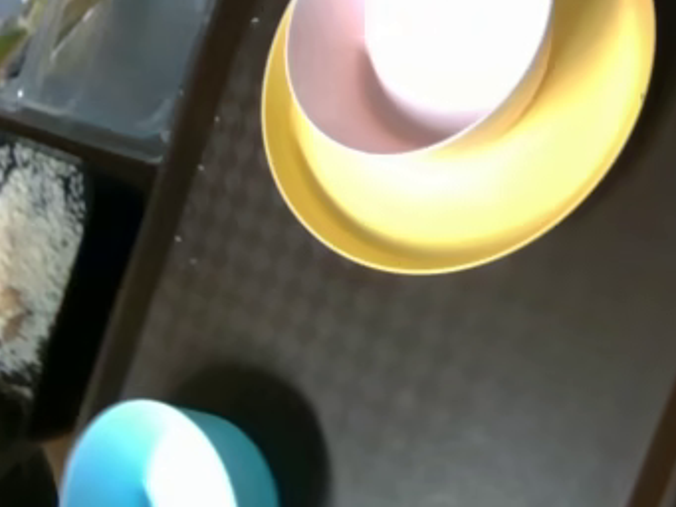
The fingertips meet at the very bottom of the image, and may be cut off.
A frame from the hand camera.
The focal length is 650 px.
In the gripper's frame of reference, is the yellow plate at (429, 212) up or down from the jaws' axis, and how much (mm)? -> It's 31 millimetres down in the gripper's frame.
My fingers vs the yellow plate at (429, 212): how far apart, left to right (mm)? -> 31 millimetres to the right, roughly.
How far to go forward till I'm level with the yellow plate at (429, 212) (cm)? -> Roughly 20.8 centimetres ahead of the tips.
